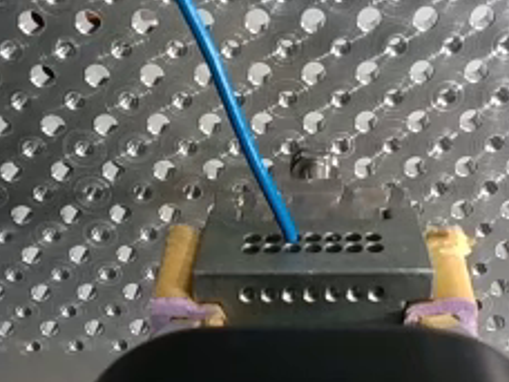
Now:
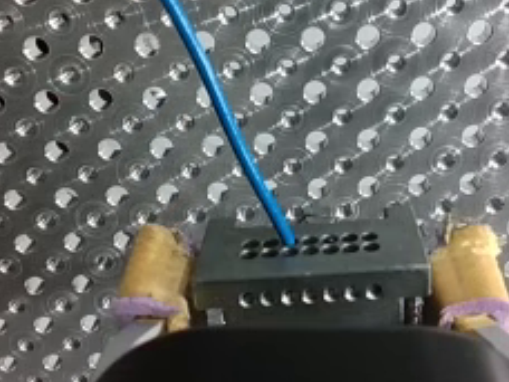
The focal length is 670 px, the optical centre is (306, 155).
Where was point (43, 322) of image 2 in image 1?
[31, 252]
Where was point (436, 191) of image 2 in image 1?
[435, 127]
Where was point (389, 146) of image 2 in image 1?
[389, 79]
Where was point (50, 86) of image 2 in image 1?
[34, 5]
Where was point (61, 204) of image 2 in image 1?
[48, 132]
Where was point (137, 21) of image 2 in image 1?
out of view
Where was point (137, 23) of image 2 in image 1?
out of view
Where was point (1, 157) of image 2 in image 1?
out of view
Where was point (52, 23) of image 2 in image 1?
out of view
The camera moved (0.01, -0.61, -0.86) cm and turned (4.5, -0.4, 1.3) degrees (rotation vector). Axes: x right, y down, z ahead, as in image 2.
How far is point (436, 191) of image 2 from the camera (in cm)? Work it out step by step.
In image 1: (435, 127)
Lens distortion: small
With the camera's turn undone = (435, 127) rotated by (-4.5, 0.4, -1.3) degrees = (440, 177)
Shift in y = 177 - 191 = -14 px
Pixels from centre = 177 - 155 = 22 px
Depth = (focal length * move down - pixels from centre * move ahead) / shift = (670 * (-0.61) - 22 * (-0.86)) / (-14) = (-408.7 - (-18.92)) / (-14) = -389.78 / (-14) = 27.8 cm
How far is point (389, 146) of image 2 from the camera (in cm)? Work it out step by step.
In image 1: (389, 79)
Lens distortion: small
With the camera's turn undone = (389, 79) rotated by (-4.5, 0.4, -1.3) degrees = (392, 130)
Shift in y = 130 - 146 = -16 px
Pixels from centre = 130 - 155 = -25 px
Depth = (focal length * move down - pixels from centre * move ahead) / shift = (670 * (-0.61) - (-25) * (-0.86)) / (-16) = (-408.7 - 21.5) / (-16) = -430.2 / (-16) = 26.9 cm
